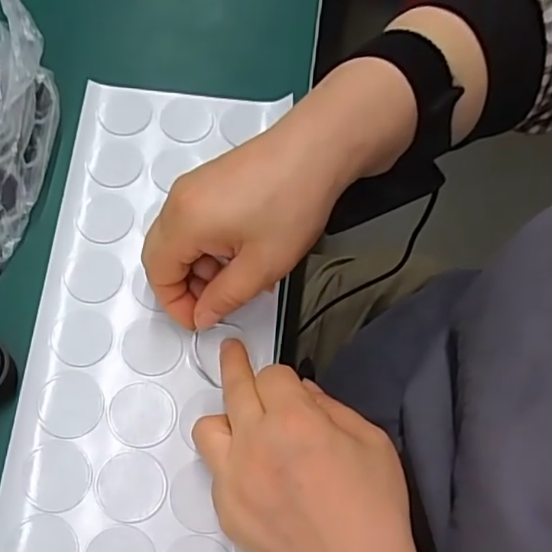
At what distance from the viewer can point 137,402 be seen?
0.303 m

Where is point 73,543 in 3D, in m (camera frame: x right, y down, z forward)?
(-0.105, 0.139, 0.258)

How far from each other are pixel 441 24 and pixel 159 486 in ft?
0.869

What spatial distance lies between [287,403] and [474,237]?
32.5cm

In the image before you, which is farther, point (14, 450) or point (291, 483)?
point (14, 450)

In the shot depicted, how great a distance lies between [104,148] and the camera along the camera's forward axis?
38.4 cm

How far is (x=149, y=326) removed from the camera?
328mm

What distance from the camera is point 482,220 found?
529 mm

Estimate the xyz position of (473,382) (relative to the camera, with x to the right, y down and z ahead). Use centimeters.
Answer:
(9.3, 5.6, 29.4)

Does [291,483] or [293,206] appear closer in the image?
[291,483]

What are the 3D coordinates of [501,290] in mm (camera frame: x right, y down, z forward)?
(101, 13, 296)

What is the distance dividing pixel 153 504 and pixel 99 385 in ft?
0.246

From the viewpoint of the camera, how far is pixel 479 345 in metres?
0.300

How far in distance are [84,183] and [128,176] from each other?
2.9 cm

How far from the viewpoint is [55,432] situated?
28.5cm

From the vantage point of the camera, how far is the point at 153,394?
308mm

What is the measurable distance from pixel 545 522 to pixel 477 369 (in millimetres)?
82

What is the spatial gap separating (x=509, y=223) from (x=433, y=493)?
287 mm

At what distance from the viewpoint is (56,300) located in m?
0.323

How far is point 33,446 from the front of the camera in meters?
0.280
